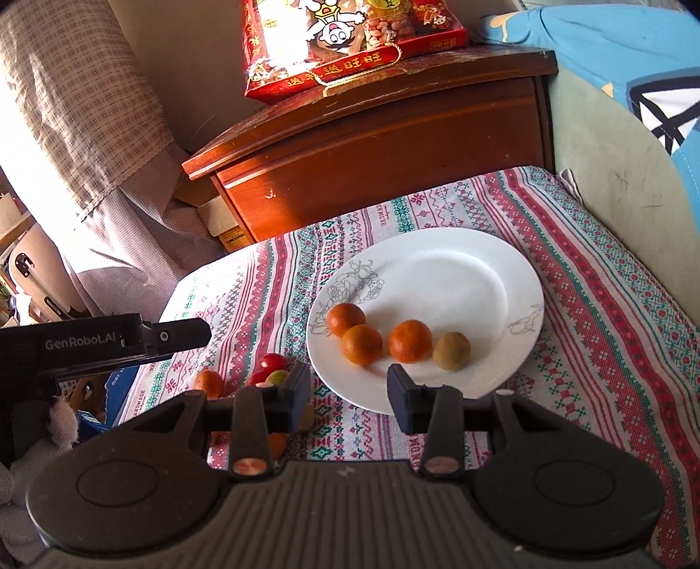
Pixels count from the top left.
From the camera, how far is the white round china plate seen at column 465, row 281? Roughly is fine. around 277 millimetres
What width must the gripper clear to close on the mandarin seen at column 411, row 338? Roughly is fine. around 31 millimetres
